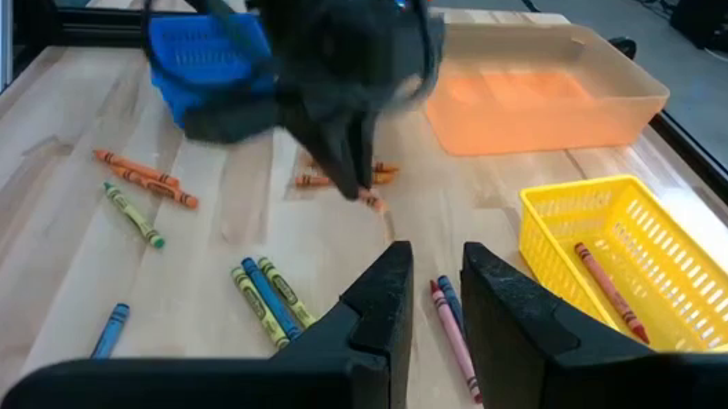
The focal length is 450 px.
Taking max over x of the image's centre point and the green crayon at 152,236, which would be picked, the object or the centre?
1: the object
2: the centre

2

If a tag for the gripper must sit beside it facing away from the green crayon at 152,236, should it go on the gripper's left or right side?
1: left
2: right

2

